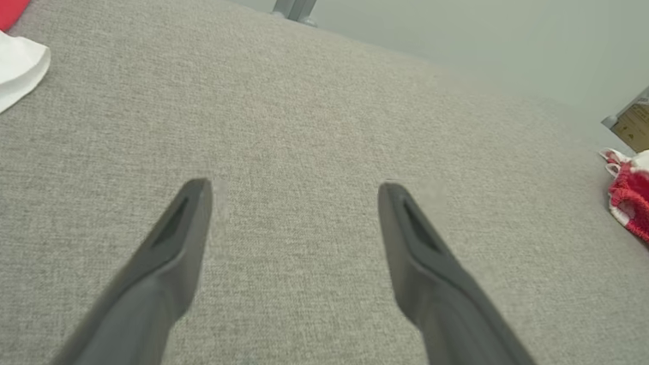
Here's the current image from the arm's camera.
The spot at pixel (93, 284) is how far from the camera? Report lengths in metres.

approx. 0.138 metres

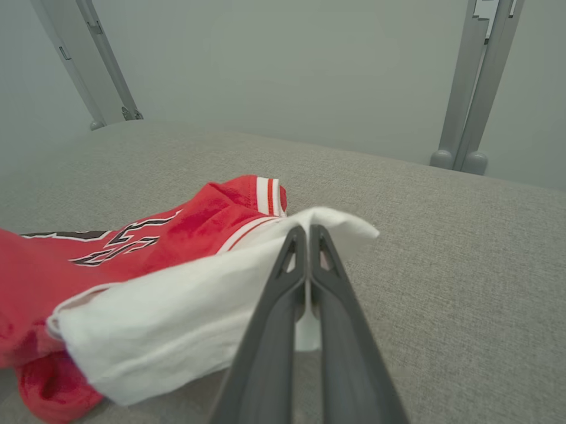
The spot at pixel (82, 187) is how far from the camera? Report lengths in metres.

approx. 0.340 metres

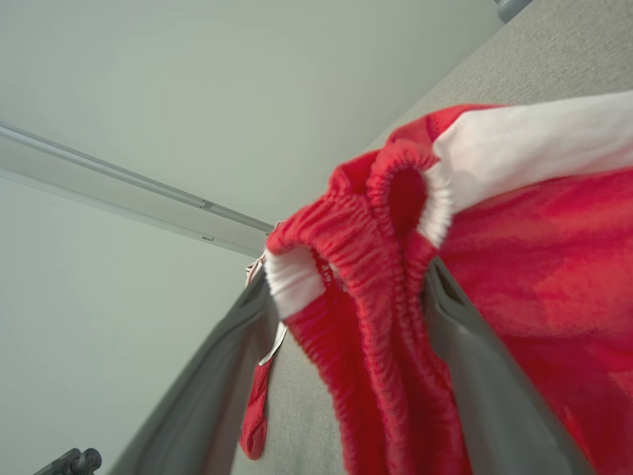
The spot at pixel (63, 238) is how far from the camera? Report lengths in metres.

approx. 0.928 metres

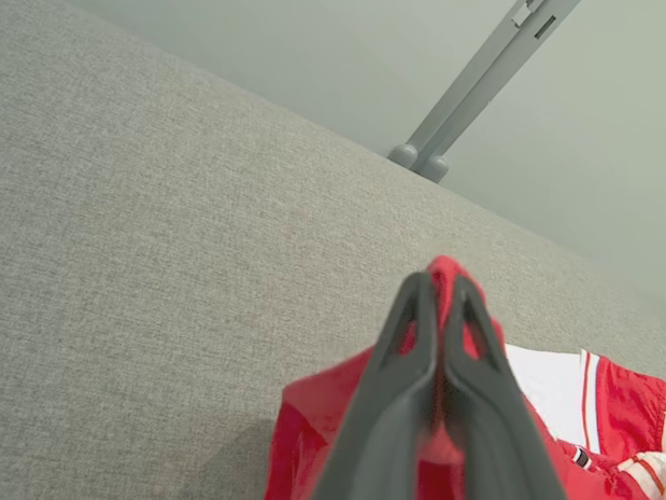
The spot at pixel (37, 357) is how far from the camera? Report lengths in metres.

approx. 0.207 metres

